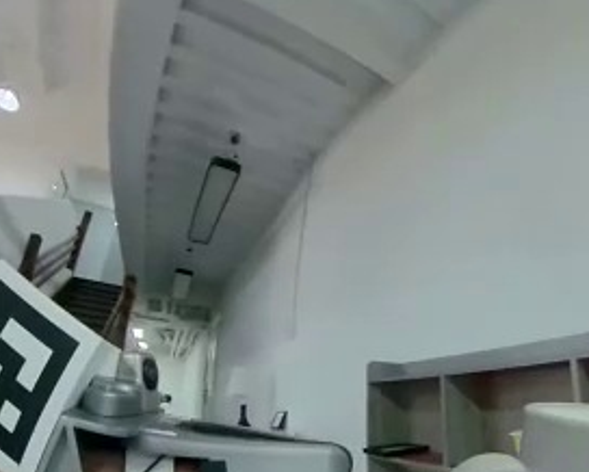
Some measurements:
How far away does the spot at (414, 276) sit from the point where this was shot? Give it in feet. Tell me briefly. The distance between the lens and the spot at (414, 276) is 3.3 ft.
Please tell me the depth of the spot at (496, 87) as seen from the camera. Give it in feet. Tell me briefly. The spot at (496, 87) is at a depth of 3.1 ft.
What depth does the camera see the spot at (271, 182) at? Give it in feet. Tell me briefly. In camera coordinates, the spot at (271, 182) has a depth of 9.4 ft.
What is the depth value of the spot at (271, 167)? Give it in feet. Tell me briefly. The spot at (271, 167) has a depth from the camera of 8.9 ft.
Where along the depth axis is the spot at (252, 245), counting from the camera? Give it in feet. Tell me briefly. Measured from the camera, the spot at (252, 245) is 12.2 ft away.
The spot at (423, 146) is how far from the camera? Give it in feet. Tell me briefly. The z-distance from the camera to the spot at (423, 146) is 4.0 ft.
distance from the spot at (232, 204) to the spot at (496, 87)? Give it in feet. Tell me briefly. From the spot at (232, 204) to the spot at (496, 87) it is 8.3 ft.
